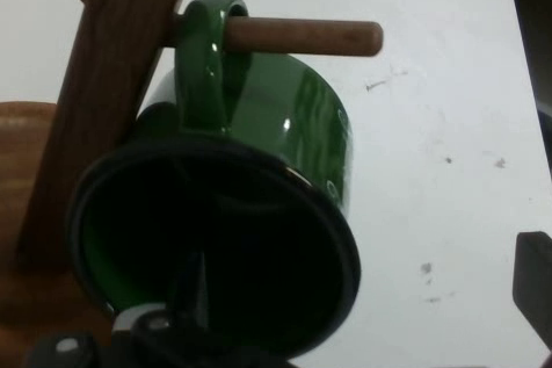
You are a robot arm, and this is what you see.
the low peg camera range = 195 millimeters
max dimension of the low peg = 44 millimeters
